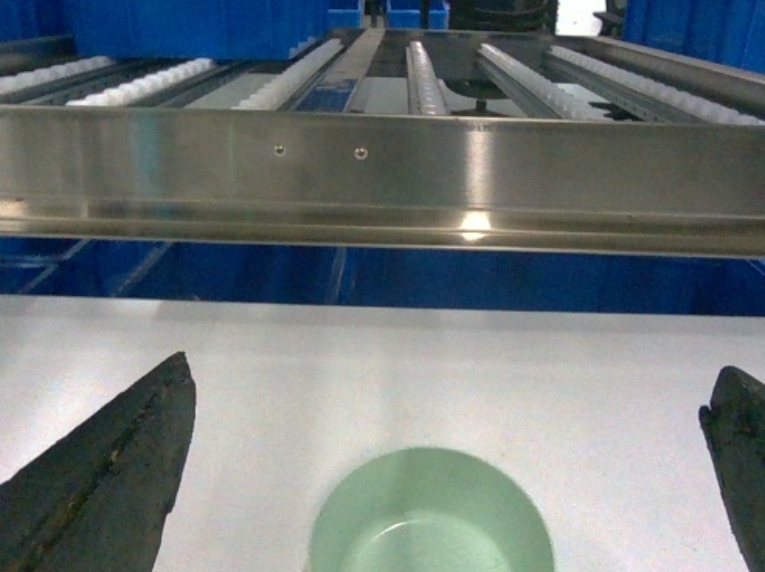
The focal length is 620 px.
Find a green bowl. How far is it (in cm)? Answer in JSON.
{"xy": [425, 521], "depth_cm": 35.3}
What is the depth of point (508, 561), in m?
0.332
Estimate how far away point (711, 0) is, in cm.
96.8
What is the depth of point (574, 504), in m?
0.373
